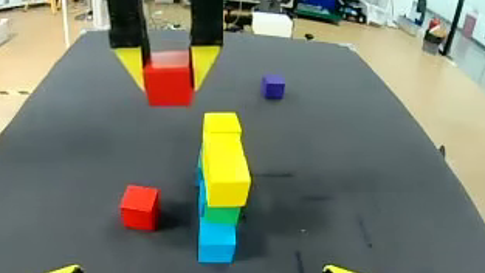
Which side of the photo, bottom or top, should a crop start from so that the yellow cube seen at (227, 168) disappears before the purple cube seen at (271, 82)?
bottom
If someone who confuses left with right were asked to point at the object on the right here, which would they point at, the red cube seen at (140, 202) or the yellow cube seen at (227, 168)?
the red cube
If this photo were flipped top-to-bottom, would the red cube seen at (140, 202) appear to the left or right of the yellow cube seen at (227, 168)?
left
If y grows downward from the top of the photo, does the purple cube seen at (271, 82) have a smaller y than the red cube seen at (140, 202)?
yes
Would an on-camera flash light the red cube seen at (140, 202) more strongly than the purple cube seen at (271, 82)?
yes
Suppose a sound pulse were emitted from the camera. Which would it hit sooner, the purple cube seen at (271, 82) or the red cube seen at (140, 202)?
the red cube
